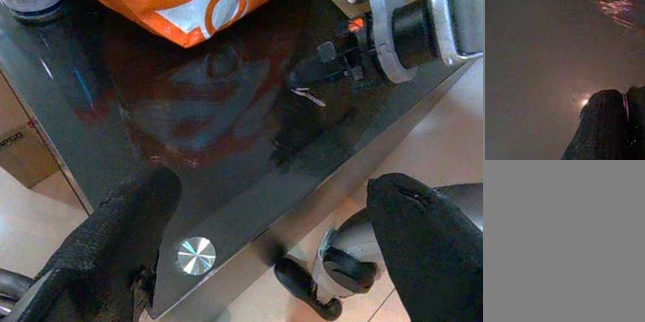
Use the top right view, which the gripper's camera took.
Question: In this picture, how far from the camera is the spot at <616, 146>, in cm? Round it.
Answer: Around 7 cm

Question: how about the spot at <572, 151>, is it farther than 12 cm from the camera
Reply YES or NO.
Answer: NO

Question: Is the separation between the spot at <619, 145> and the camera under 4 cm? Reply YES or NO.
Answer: NO

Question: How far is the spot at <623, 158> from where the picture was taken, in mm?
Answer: Around 66 mm

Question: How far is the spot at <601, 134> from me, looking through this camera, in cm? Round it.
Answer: Around 7 cm

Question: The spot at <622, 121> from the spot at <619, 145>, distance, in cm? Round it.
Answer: Around 1 cm

